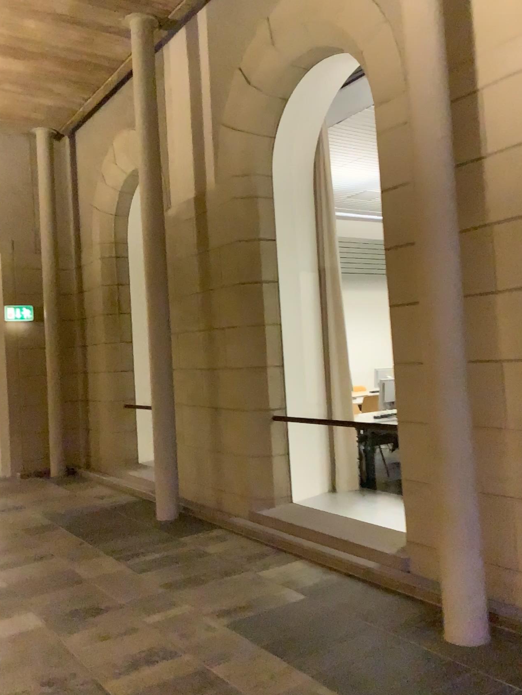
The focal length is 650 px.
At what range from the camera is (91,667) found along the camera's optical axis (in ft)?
10.6

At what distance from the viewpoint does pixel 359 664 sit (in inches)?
121

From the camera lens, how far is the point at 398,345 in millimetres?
4230

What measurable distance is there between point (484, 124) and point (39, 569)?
13.7 feet

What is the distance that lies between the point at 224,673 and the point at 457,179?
2906 millimetres

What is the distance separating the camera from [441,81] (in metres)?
3.25

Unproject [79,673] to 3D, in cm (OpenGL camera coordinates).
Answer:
(-86, -155, -318)

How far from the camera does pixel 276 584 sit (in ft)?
13.7

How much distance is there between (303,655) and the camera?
3.20 m

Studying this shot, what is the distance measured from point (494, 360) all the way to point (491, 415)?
32 cm

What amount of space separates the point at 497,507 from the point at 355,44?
3.28 meters

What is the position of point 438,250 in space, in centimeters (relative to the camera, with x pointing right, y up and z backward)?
(89, 49, -323)

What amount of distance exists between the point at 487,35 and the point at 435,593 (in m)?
3.13

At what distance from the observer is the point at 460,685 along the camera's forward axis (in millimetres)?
2854

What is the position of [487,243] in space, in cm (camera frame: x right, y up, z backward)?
(129, 59, -367)

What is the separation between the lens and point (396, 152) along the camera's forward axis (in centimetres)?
420

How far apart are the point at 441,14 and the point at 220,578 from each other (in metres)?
3.61

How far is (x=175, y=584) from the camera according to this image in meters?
4.29
